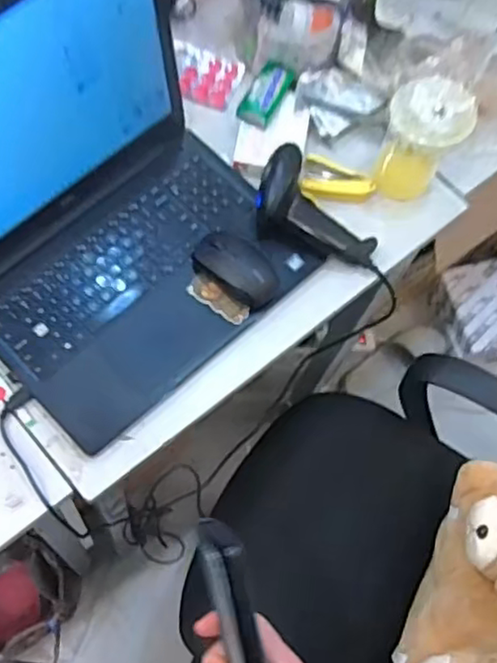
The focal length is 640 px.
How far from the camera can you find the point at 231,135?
886mm

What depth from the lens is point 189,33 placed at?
964mm

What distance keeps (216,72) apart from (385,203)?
28.7 cm

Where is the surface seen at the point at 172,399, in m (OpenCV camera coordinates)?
(-0.088, 0.080, 0.731)

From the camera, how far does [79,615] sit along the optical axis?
1.258 metres

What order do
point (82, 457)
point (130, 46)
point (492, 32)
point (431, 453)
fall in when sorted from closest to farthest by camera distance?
point (82, 457), point (130, 46), point (492, 32), point (431, 453)

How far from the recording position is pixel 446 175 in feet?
2.943

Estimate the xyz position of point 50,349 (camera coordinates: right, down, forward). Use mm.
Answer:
(-229, 21, 727)

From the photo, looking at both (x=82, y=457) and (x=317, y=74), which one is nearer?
(x=82, y=457)

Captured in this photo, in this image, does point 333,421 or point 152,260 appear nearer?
point 152,260

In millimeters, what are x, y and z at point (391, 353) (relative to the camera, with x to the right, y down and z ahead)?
(314, 65, 1563)

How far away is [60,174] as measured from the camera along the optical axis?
777 millimetres

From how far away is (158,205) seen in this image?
827 mm

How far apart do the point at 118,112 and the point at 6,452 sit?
0.416m

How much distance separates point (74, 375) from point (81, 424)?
5.8 cm

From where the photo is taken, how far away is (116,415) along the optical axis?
0.711 metres

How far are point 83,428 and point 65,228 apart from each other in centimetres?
24.8

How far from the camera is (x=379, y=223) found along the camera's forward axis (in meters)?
0.872

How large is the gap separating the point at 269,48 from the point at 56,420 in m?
0.542

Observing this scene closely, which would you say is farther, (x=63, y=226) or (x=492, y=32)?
(x=492, y=32)

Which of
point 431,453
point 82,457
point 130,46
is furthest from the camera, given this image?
point 431,453

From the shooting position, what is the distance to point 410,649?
33.82 inches

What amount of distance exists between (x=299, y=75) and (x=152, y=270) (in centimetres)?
32.6
